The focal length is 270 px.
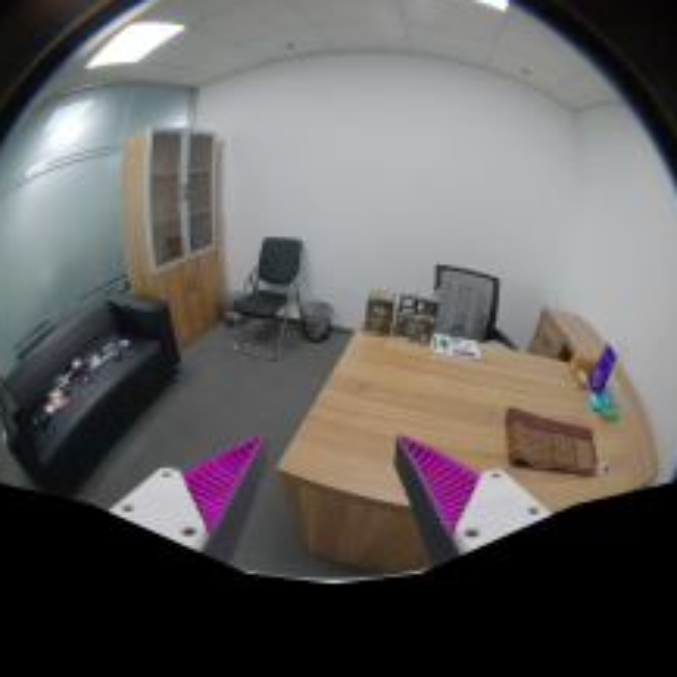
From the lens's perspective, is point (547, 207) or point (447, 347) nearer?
point (447, 347)

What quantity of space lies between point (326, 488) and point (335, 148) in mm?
2058

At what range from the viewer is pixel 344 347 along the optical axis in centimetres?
226.2

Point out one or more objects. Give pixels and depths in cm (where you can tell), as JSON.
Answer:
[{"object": "office chair", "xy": [466, 301], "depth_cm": 134.0}, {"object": "black sofa", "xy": [79, 388]}, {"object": "wooden desk", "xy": [422, 410], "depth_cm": 68.4}, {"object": "brown checked towel", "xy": [556, 441]}, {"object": "wooden cabinet", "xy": [179, 238], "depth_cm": 172.4}, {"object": "black chair", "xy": [272, 291]}]

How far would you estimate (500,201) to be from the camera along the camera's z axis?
151.2 cm

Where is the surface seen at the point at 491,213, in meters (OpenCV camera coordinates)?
(1.102, -0.892, 1.583)

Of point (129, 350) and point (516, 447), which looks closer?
point (516, 447)

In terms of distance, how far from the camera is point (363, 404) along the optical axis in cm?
69.9

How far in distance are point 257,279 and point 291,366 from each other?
842 millimetres

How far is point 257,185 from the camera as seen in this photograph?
1.943 metres

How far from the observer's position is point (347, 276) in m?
2.144

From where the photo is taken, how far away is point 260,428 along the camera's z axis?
1.488m

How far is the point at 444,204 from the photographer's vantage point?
166.4 centimetres

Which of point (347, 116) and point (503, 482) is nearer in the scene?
point (503, 482)

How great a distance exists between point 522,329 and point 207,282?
108.69 inches

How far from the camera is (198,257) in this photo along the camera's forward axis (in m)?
2.001

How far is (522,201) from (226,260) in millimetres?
2598

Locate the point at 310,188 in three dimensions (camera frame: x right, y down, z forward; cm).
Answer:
(-21.1, -114.7, 186.4)
